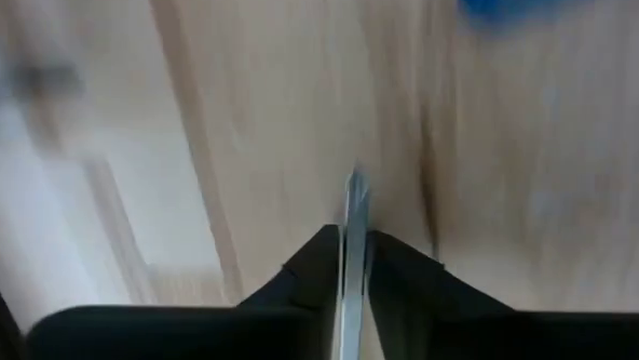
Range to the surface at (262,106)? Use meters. Maybe 0.103 meters.
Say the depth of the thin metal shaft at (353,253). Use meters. About 0.109 meters from the camera.
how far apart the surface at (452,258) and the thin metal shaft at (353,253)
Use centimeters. Around 2.9 centimeters.
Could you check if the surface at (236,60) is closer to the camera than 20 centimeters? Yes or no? Yes
